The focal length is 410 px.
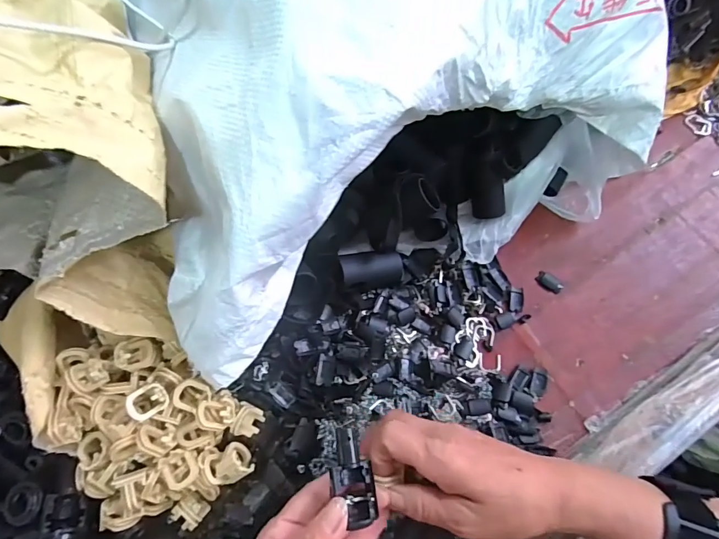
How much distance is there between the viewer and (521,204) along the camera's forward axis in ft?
1.269

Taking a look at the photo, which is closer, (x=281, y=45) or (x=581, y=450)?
(x=281, y=45)

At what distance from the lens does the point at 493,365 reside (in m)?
0.356

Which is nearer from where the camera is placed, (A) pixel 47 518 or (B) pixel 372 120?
(B) pixel 372 120

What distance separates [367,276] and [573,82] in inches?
8.71

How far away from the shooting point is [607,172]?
37.7 centimetres

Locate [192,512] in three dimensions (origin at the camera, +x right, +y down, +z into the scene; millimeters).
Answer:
(-121, 177, 302)

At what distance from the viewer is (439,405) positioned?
0.340 meters

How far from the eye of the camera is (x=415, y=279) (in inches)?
14.99

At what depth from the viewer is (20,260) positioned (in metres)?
0.284

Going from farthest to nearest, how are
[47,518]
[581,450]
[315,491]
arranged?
[581,450] → [47,518] → [315,491]

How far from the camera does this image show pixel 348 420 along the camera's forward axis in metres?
0.329

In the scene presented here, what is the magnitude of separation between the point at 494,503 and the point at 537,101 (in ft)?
0.964

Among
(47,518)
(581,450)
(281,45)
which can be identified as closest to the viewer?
(281,45)

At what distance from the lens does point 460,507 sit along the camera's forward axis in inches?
9.38

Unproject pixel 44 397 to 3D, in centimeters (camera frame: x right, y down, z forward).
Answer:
(-21.5, 8.8, 28.8)

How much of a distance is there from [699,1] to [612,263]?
0.341 m

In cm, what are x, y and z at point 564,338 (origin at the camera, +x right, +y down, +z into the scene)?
(18.7, 6.2, 36.4)

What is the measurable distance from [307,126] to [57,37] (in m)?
0.175

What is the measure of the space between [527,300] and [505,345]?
50 mm

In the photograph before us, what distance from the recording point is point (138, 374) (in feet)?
1.020

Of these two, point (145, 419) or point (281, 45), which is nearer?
point (281, 45)
